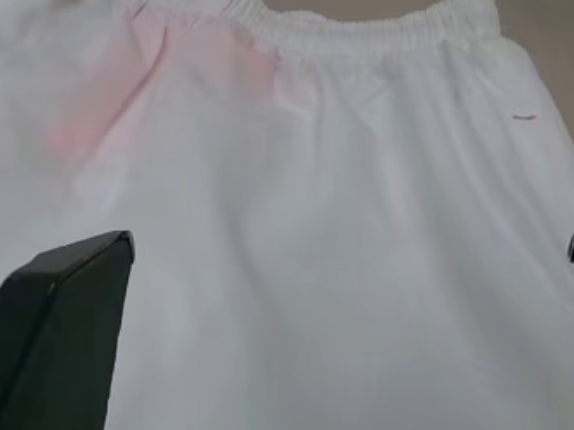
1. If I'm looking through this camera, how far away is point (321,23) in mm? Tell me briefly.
326 mm or so.
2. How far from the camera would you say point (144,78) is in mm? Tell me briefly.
Looks like 292 mm.
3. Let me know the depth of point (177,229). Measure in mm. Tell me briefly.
247 mm.
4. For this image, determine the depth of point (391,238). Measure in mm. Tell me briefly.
I'd say 258 mm.
